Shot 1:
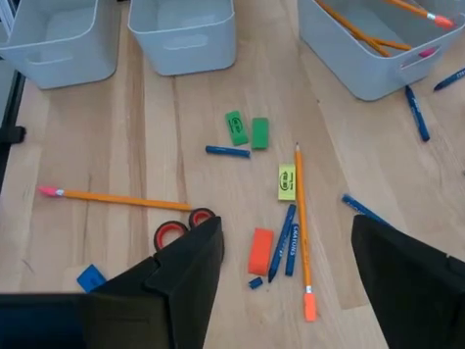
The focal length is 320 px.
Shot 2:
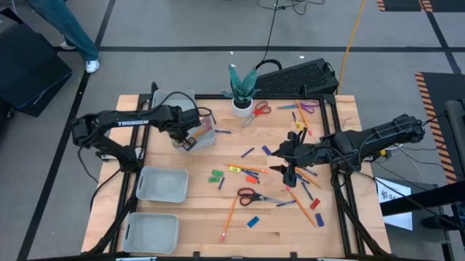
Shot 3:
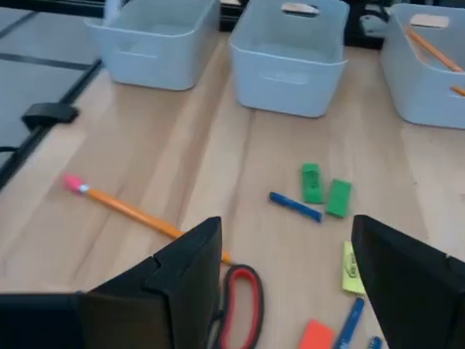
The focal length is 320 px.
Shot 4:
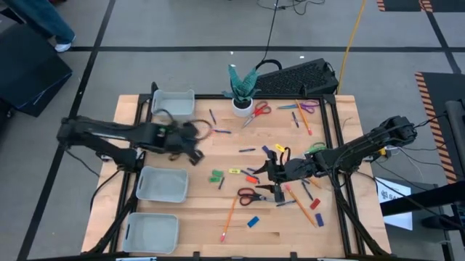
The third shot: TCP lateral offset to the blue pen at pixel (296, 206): right by 28 mm
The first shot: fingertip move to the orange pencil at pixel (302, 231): right by 40 mm, down by 122 mm, forward by 203 mm
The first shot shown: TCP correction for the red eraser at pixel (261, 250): left by 5 mm, down by 137 mm
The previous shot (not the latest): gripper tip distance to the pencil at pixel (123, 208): 231 mm
